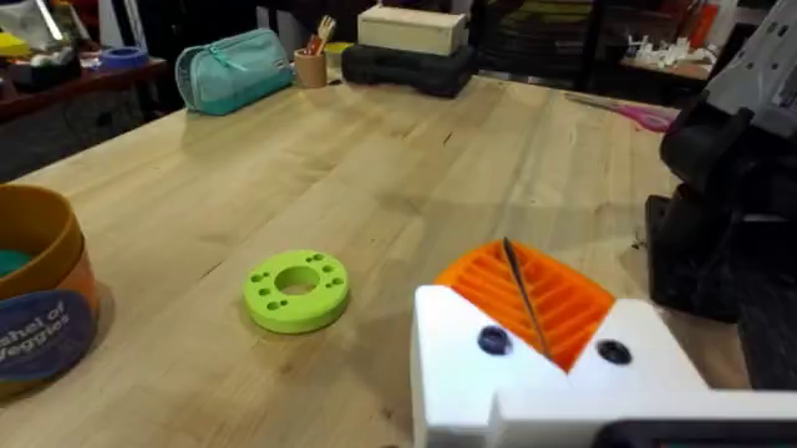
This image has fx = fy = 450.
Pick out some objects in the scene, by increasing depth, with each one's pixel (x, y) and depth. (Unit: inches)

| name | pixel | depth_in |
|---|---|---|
| brown round container | [36, 222] | 14.1 |
| green plastic ring | [303, 290] | 16.0 |
| teal pencil case | [227, 75] | 28.4 |
| pink scissors | [651, 120] | 31.4 |
| black case | [435, 75] | 32.9 |
| wooden cup | [310, 70] | 33.0 |
| black case | [30, 79] | 40.9 |
| blue tape roll | [127, 57] | 48.2 |

